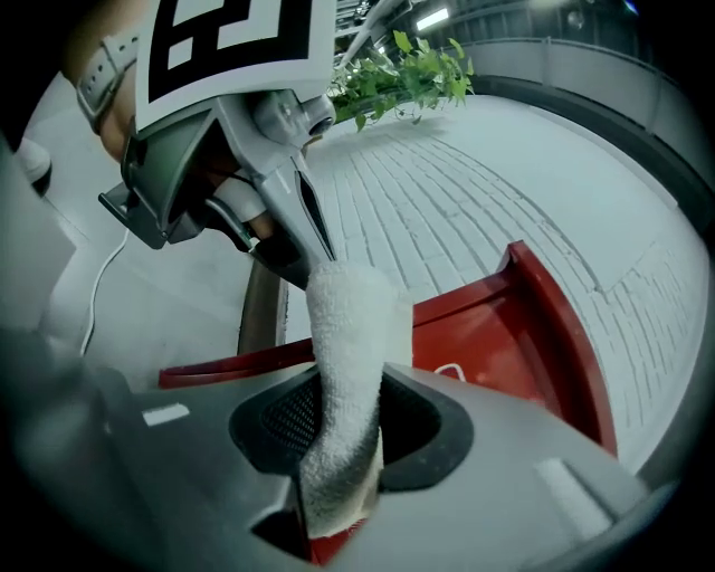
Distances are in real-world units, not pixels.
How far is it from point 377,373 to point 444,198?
1.983 feet

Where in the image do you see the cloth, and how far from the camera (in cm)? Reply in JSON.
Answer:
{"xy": [349, 346], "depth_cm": 7.7}

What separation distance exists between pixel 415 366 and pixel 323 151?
1.638 m

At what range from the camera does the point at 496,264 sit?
13.30 inches

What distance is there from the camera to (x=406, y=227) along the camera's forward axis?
48.7cm

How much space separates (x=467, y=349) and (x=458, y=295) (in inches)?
1.69

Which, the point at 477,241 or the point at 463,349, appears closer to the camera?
the point at 463,349

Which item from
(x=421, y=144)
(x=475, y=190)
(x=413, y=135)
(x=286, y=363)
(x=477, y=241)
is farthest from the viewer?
(x=413, y=135)

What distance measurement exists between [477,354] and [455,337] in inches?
0.78

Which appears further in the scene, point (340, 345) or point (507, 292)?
point (507, 292)

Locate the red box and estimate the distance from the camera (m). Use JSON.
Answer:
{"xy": [496, 334], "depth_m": 0.099}

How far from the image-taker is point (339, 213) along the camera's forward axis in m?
0.633

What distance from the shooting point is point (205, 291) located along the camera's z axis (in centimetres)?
37.5

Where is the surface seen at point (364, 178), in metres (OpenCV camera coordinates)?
(0.043, -0.487, 0.722)

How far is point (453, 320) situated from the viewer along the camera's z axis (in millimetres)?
117

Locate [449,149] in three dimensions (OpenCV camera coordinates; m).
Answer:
(0.473, -0.666, 0.653)

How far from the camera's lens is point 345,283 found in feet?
0.275

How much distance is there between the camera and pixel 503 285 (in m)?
0.113

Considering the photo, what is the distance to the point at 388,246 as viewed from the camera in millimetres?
473
